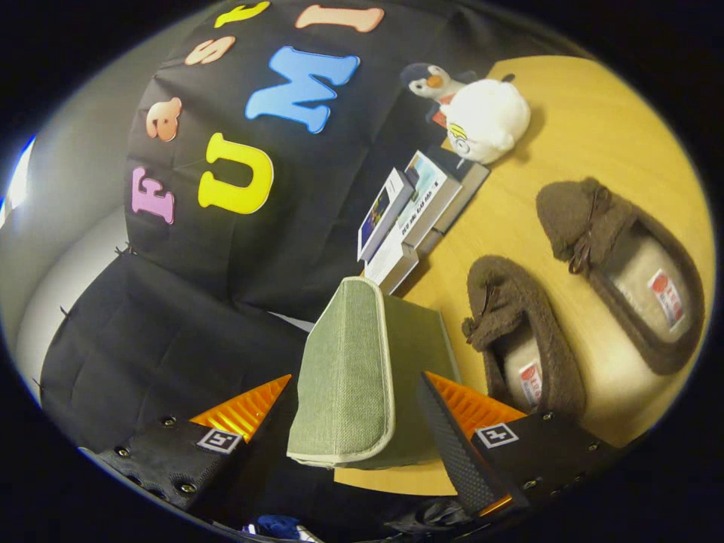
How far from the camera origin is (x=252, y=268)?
102.7 centimetres

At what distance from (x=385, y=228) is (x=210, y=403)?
896 mm

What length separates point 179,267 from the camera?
102.1cm

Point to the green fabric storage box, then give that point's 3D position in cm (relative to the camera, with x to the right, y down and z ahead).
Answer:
(421, 339), at (8.0, 10.4, 31.2)

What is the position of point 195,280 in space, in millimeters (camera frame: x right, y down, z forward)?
(-840, 42, 1051)

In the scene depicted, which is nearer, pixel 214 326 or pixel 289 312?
pixel 214 326

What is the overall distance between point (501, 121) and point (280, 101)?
0.677 meters

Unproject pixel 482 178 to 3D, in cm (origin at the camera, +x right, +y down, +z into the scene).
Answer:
(21.3, -19.1, 37.3)

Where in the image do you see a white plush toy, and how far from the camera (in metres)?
(482, 113), 0.273 metres

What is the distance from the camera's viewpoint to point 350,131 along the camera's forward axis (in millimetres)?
667

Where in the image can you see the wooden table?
(590,128)

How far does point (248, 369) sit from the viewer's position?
84.5 cm

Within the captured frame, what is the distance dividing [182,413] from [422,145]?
1327 millimetres

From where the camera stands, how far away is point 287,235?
0.924m

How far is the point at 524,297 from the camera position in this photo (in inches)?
6.65

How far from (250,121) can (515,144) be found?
0.784 metres

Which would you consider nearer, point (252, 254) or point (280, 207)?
point (280, 207)

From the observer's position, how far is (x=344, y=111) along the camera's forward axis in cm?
61.7

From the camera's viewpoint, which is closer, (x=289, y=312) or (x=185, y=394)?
(x=185, y=394)

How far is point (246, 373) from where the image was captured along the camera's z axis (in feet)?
2.713
